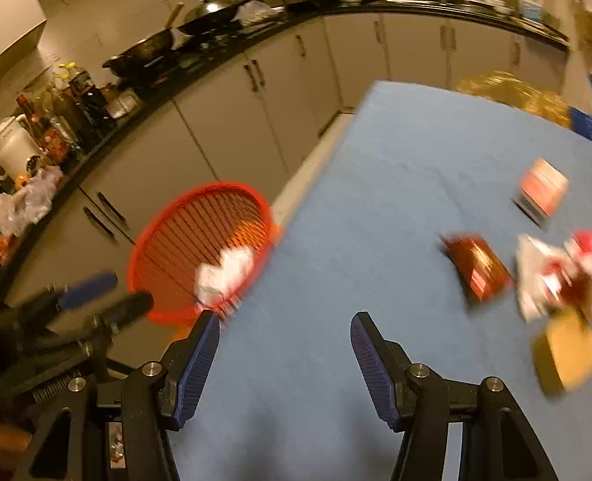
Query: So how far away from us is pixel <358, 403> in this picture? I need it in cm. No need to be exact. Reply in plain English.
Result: 18 centimeters or so.
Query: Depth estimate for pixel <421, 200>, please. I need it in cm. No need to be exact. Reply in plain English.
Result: Approximately 28 centimeters.
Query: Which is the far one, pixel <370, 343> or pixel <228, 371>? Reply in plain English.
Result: Looks like pixel <228, 371>.
